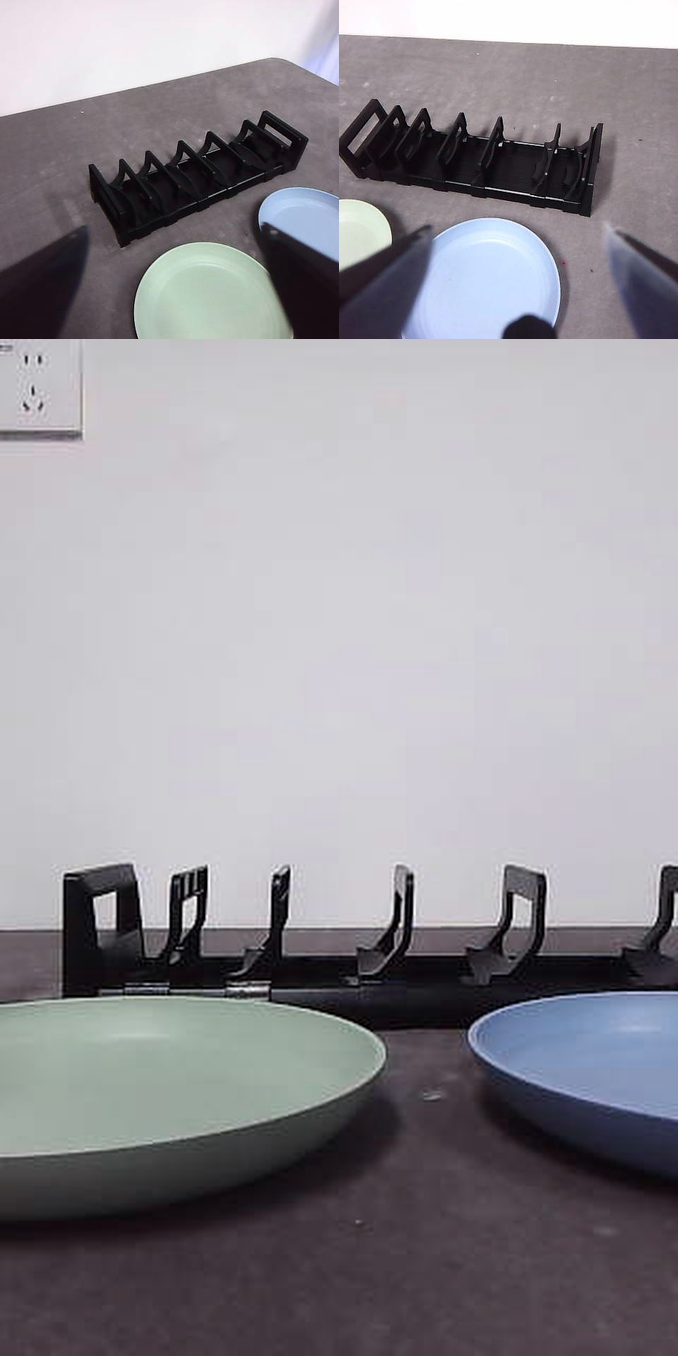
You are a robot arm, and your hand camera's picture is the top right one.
TCP to the small rounded black knob located at (530, 331), side/vertical/depth components? No need to be exact.
The end effector reaches the small rounded black knob located at (530, 331) with its fingertips after moving 7 mm right, 247 mm down and 176 mm forward.
